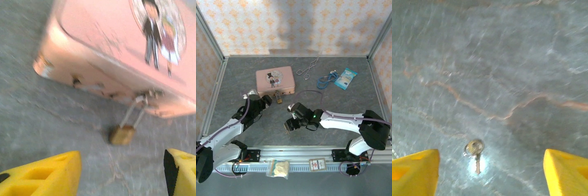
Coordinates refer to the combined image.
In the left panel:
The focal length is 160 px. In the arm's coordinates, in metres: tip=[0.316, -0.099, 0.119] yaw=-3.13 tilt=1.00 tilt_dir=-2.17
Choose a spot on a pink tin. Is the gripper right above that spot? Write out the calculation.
Pink tin: at (114, 49)
Going straight down, the gripper lands at: (56, 154)
Gap right in the image ≈ 0.010 m
Gap up in the image ≈ 0.090 m
Image right, in the arm's axes = (cos(yaw), sin(yaw)) = (cos(-3.13), sin(-3.13)) = (-1.000, -0.012)
Image up, in the arm's axes = (-sin(yaw), cos(yaw)) = (0.012, -1.000)
Move = gap right × image right + gap up × image up = 0.010 × (-1.000, -0.012) + 0.090 × (0.012, -1.000) = (-0.009, -0.090) m
New position = tip + move = (0.316, -0.099) + (-0.009, -0.090) = (0.307, -0.189) m
Length of the move = √((-0.009)² + (-0.090)²) = 0.090 m
Lined up (within 0.02 m)? 0.090 ≥ 0.02, so no
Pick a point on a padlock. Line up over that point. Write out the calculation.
Padlock: at (122, 135)
Going straight down, the gripper lands at: (56, 154)
Gap right in the image ≈ 0.074 m
Gap up in the image ≈ 0.023 m
Image right, in the arm's axes = (cos(yaw), sin(yaw)) = (cos(-3.13), sin(-3.13)) = (-1.000, -0.012)
Image up, in the arm's axes = (-sin(yaw), cos(yaw)) = (0.012, -1.000)
Move = gap right × image right + gap up × image up = 0.074 × (-1.000, -0.012) + 0.023 × (0.012, -1.000) = (-0.074, -0.024) m
New position = tip + move = (0.316, -0.099) + (-0.074, -0.024) = (0.242, -0.123) m
Length of the move = √((-0.074)² + (-0.024)²) = 0.078 m
Lined up before the move (within 0.02 m)? 0.078 ≥ 0.02, so no
